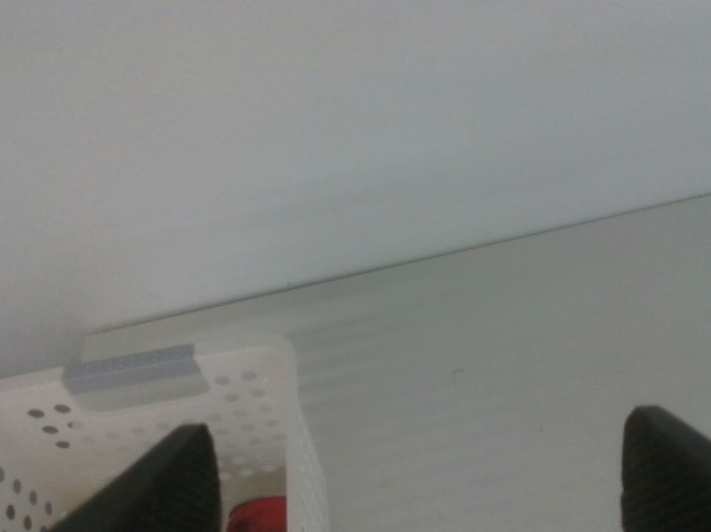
Is the red soda can at (x=256, y=529) located on the left relative to the gripper in this image? Return a boolean.
True
How much more forward travel do the fingers need to be level with the red soda can at (x=256, y=529)? Reply in plain English.
In the gripper's forward direction, the gap from the tips to the red soda can at (x=256, y=529) measures 26.5 centimeters.
To aim the TCP right at the red soda can at (x=256, y=529), is that up or down in the image? Reply in plain English.
Going by the hand-eye camera, the hand must shift toward the red soda can at (x=256, y=529) down.
